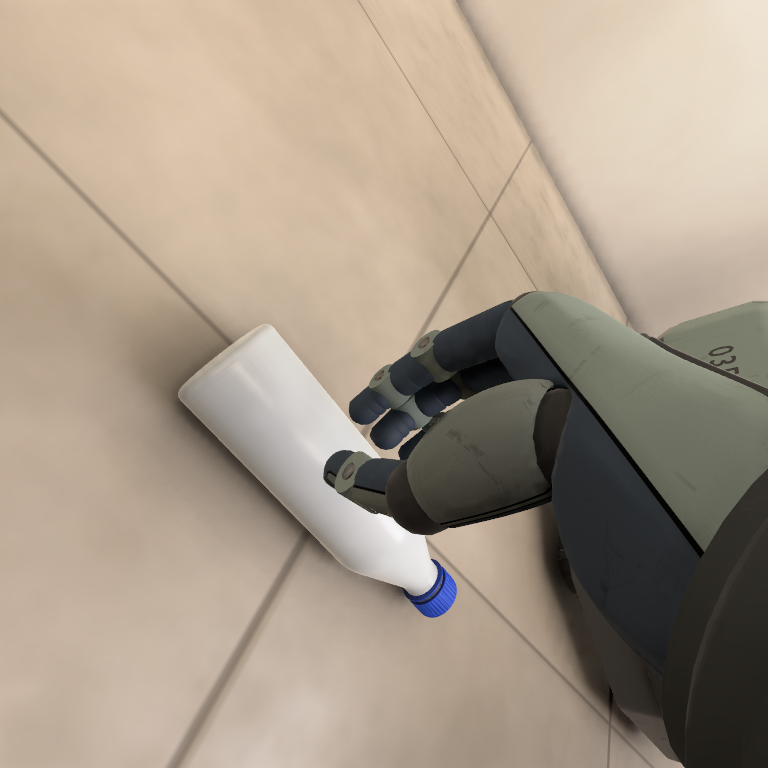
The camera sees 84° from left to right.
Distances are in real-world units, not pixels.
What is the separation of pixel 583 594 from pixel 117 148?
20.60 inches

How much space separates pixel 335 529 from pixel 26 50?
0.311 metres

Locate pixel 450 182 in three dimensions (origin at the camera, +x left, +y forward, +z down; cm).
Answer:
(-8.4, 54.2, -25.6)

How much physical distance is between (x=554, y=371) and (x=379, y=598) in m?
0.267

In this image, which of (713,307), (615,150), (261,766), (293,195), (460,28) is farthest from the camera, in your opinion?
(713,307)

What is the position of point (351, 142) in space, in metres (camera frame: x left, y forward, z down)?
(0.032, 0.417, -0.236)

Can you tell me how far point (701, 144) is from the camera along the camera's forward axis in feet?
2.400

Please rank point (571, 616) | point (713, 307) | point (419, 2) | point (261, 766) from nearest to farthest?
point (261, 766) < point (571, 616) < point (419, 2) < point (713, 307)

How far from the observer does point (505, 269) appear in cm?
58.9

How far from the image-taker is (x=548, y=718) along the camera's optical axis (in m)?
0.398

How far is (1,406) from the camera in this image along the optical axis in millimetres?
187

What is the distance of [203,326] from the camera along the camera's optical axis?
261 millimetres

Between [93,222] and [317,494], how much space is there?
0.192 meters

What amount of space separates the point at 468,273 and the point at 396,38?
0.318 meters

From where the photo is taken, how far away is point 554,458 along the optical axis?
7.6 centimetres

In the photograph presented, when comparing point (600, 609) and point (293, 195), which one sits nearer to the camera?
point (600, 609)

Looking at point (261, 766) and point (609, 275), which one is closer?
point (261, 766)

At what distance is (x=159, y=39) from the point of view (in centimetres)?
29.3

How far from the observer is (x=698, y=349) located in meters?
0.438

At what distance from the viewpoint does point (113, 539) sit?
0.202 m

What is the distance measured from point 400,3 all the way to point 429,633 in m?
0.747

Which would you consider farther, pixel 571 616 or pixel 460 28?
pixel 460 28

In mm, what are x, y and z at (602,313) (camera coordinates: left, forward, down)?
(-50, 98, -16)
